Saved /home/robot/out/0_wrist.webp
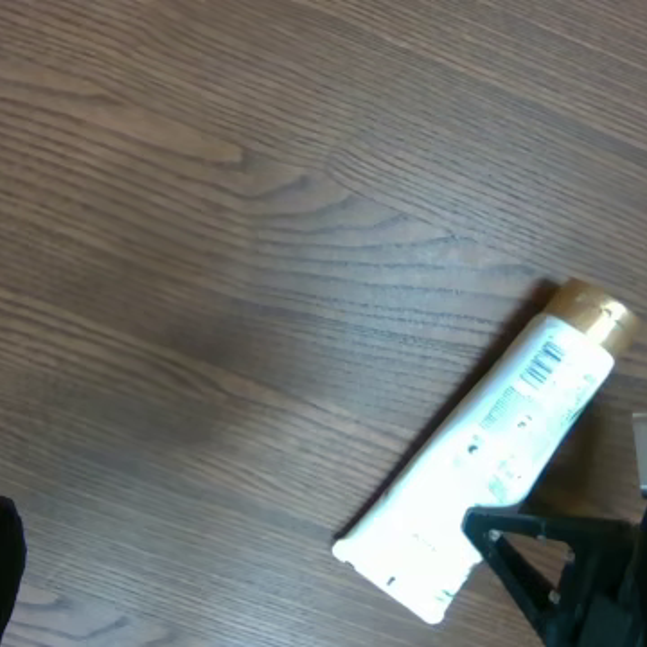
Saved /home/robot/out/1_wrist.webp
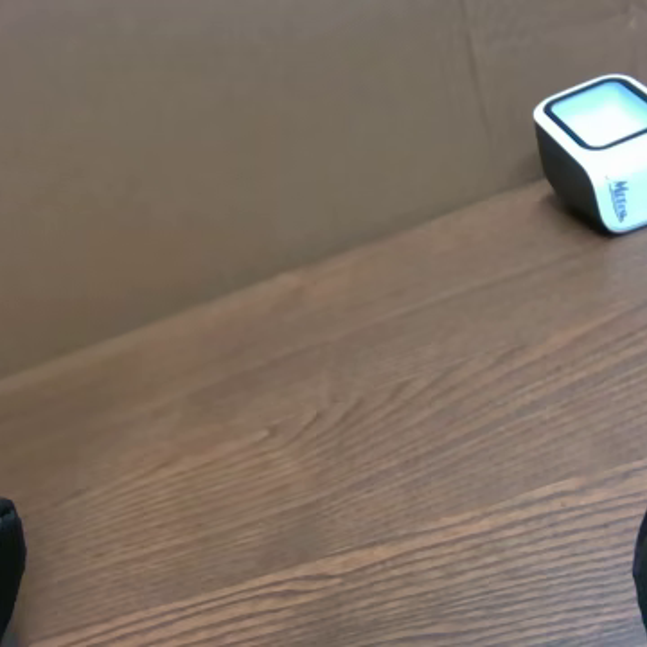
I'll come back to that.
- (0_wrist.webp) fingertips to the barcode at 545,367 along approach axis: 20.9 centimetres
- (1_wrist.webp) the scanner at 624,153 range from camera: 43.3 centimetres
